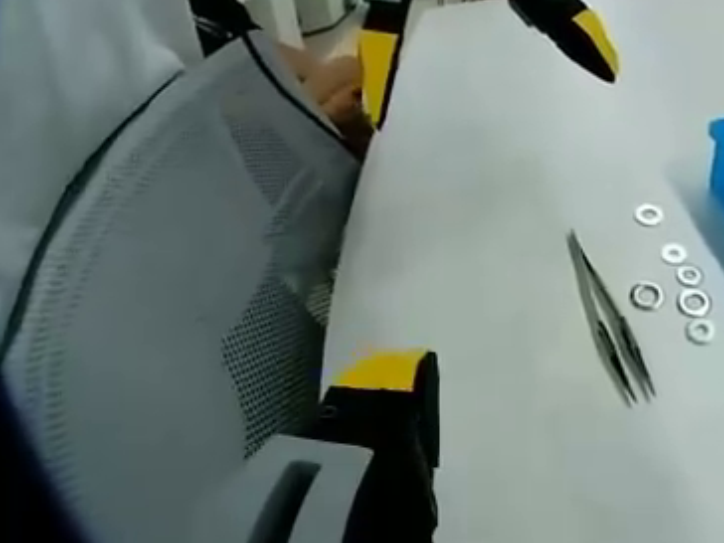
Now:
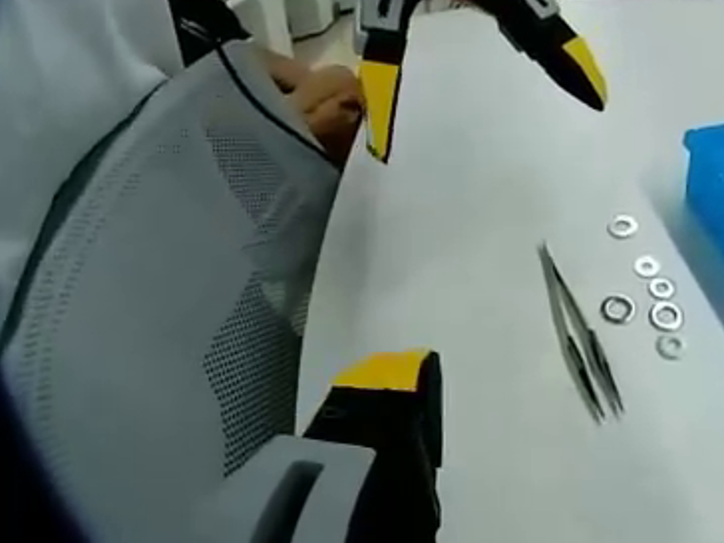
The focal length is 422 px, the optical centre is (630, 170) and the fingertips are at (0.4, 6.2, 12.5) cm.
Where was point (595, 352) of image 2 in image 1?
[626, 338]
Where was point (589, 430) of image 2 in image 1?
[619, 414]
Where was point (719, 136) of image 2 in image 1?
out of view
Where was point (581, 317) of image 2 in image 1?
[612, 304]
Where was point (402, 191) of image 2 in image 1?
[421, 178]
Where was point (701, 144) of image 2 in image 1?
out of view
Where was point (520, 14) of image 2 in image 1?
out of view
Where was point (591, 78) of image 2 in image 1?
[602, 49]
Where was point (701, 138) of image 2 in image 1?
out of view
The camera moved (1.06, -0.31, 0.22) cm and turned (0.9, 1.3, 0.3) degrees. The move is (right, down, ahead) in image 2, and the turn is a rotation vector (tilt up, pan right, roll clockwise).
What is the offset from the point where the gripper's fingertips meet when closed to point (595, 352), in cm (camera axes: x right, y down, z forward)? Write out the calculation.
Match in image 1: (626, 338)
Lens distortion: too large to triangulate
Depth by eye: about 20.5 cm
Right of the camera: about -1.8 cm
Down from the camera: about 9.5 cm
Offset = (right, down, depth) - fingertips = (-1.8, 9.5, 20.5) - (0.4, 6.2, 12.5) = (-2.2, 3.3, 8.0) cm
Between the fingers? no
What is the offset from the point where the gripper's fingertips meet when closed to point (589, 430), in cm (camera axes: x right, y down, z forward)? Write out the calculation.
Match in image 1: (619, 414)
Lens distortion: too large to triangulate
Depth by eye: about 16.9 cm
Right of the camera: about -1.9 cm
Down from the camera: about 12.1 cm
Offset = (right, down, depth) - fingertips = (-1.9, 12.1, 16.9) - (0.4, 6.2, 12.5) = (-2.3, 5.9, 4.4) cm
Between the fingers? no
